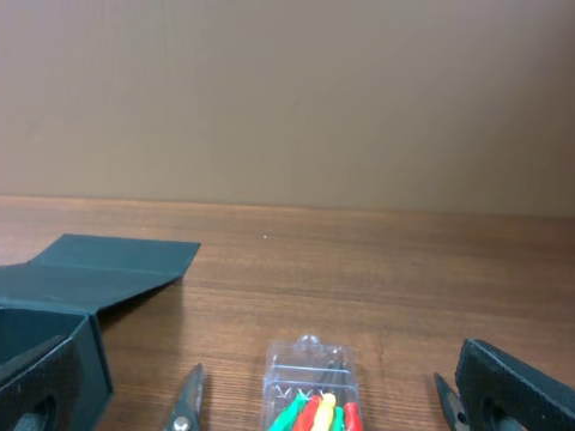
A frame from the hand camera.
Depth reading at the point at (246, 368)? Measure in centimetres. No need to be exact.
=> 33 centimeters
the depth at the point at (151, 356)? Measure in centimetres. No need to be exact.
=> 34 centimeters
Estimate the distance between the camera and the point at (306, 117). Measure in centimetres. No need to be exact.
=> 58 centimeters
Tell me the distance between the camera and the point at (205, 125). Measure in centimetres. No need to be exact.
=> 60 centimeters
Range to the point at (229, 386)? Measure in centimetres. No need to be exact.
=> 32 centimeters
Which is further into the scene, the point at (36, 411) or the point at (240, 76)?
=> The point at (240, 76)
